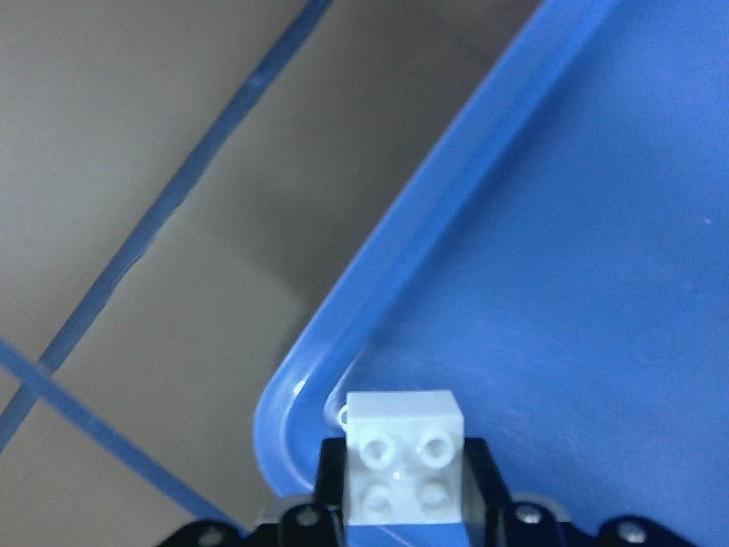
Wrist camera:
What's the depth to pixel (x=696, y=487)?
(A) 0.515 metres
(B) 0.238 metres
B

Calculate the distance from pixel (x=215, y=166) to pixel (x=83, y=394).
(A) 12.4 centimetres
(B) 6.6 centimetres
A

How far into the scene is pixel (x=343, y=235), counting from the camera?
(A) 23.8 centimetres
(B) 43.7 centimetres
A

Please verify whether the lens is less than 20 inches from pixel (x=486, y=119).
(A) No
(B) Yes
B

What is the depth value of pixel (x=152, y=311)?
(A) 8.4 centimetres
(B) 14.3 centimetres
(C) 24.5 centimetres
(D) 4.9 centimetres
C

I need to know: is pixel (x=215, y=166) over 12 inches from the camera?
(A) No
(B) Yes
A

